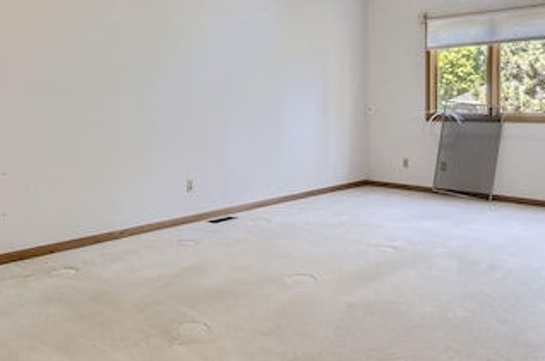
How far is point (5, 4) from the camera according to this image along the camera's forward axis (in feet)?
12.7

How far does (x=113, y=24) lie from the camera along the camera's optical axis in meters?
4.51

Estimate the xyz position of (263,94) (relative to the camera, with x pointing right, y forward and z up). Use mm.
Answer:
(-102, 5917, 952)

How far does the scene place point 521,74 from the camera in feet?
19.6

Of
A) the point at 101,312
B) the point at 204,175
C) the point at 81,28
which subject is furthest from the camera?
the point at 204,175

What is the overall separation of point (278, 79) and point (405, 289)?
3249 millimetres

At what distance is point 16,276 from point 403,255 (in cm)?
274

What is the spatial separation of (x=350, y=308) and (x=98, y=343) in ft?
4.44

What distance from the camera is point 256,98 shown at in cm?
585

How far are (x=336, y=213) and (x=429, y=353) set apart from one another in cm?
310

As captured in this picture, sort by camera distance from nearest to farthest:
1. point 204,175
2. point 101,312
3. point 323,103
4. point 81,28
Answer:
point 101,312
point 81,28
point 204,175
point 323,103

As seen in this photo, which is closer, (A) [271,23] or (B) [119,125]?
(B) [119,125]

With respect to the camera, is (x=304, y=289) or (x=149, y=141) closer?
(x=304, y=289)

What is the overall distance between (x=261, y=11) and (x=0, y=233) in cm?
336

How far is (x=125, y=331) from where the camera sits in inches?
115

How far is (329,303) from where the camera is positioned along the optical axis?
3.28 metres

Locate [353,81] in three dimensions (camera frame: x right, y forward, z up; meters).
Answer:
(1.09, 7.15, 1.34)

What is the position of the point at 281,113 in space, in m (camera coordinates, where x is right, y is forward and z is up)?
(0.11, 6.16, 0.77)

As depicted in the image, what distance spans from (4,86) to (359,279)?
2.86m

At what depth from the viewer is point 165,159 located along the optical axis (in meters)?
5.08

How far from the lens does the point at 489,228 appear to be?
500 cm

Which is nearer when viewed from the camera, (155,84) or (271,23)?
(155,84)

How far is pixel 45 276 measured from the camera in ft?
12.5
